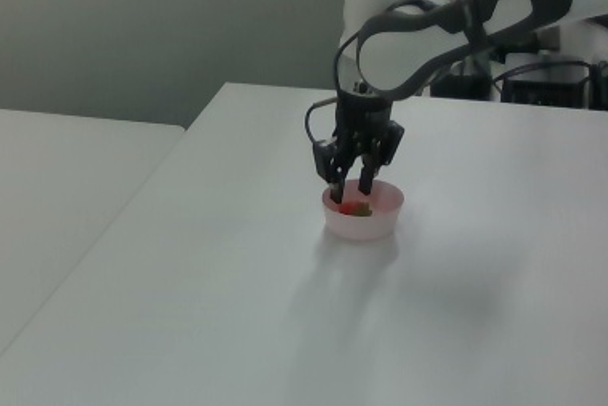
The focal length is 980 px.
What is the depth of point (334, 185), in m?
1.389
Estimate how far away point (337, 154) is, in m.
1.378
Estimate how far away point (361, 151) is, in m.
1.364
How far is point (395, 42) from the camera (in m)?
1.101
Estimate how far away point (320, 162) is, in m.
1.358
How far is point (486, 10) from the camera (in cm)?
103.0
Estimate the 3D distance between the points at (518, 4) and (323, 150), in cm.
36.6
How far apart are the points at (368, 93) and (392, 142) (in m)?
0.132
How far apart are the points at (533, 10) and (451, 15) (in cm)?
8.7
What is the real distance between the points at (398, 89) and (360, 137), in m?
0.214
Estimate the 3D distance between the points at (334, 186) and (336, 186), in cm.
0.2
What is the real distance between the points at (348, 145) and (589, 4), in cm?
40.0
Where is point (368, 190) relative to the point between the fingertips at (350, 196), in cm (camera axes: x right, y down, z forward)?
2.5, -0.8, -0.5
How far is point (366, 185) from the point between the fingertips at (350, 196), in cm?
2.8
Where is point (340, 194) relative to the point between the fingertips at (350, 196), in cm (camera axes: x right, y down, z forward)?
-1.9, 0.2, -2.7
